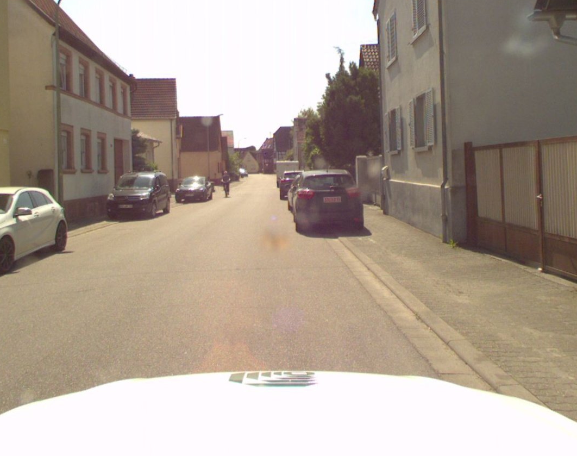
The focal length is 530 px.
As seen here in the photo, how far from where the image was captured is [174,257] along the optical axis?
9.64 metres

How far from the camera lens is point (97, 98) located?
2212cm

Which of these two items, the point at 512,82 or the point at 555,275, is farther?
the point at 512,82

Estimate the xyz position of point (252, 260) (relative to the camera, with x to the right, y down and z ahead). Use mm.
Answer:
(-653, 534, 9308)

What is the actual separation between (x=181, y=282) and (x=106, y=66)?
59.5ft

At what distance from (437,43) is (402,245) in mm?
4160

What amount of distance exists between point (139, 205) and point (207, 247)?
29.8ft

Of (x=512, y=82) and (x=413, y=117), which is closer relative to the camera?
(x=512, y=82)

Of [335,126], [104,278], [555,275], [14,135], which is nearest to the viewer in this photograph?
[555,275]

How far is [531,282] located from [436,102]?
16.6 ft

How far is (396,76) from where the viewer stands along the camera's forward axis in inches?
582

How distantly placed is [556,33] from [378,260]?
4.35 metres

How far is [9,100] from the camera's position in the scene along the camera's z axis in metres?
13.8

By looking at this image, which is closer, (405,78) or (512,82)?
(512,82)

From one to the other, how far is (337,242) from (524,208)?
4.34m

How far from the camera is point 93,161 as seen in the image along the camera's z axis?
69.2 feet

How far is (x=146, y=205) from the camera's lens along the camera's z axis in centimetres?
1947

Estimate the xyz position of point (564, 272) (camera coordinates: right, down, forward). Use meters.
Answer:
(3.60, 0.54, 7.18)

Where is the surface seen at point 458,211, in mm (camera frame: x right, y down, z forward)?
(3235, -343, 10307)

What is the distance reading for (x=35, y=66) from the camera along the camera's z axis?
17.0 meters

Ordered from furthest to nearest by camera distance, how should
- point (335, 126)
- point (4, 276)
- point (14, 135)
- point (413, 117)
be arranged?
point (335, 126)
point (14, 135)
point (413, 117)
point (4, 276)

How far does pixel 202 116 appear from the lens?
6859 cm

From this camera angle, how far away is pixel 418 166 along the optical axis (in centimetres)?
1280
